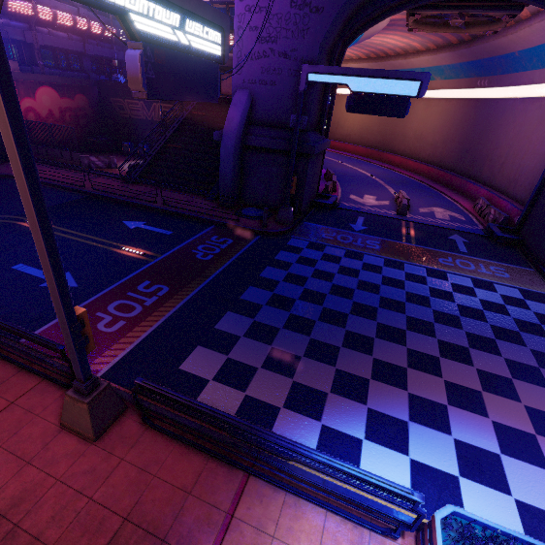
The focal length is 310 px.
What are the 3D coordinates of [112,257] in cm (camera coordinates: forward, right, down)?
(1226, -648, -59)

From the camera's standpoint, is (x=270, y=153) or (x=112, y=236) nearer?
(x=112, y=236)

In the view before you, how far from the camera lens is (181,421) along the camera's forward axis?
20.1 ft

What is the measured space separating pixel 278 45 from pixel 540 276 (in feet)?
55.3

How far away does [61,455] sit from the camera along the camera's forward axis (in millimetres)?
5262

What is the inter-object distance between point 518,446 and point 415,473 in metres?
2.68

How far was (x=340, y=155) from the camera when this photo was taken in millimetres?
46433

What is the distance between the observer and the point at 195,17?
5957mm

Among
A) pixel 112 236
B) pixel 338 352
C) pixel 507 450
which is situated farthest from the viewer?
pixel 112 236

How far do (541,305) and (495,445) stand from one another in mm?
8466

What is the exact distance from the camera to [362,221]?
64.7ft

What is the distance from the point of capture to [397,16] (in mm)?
23305

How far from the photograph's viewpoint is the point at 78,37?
2754cm

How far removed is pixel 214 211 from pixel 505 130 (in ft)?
79.5

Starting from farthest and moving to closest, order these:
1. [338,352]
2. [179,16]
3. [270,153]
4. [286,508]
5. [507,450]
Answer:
[270,153], [338,352], [507,450], [179,16], [286,508]

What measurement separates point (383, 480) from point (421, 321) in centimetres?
729

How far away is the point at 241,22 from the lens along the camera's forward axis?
638 inches

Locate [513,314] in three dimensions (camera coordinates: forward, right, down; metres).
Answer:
(11.71, 8.80, 1.57)

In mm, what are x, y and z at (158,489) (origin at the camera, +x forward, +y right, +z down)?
(4989, -1921, 3645)

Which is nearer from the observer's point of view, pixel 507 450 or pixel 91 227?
pixel 507 450

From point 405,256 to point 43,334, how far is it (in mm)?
14914

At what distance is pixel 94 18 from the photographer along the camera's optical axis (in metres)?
28.3

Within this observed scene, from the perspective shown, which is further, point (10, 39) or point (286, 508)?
point (10, 39)
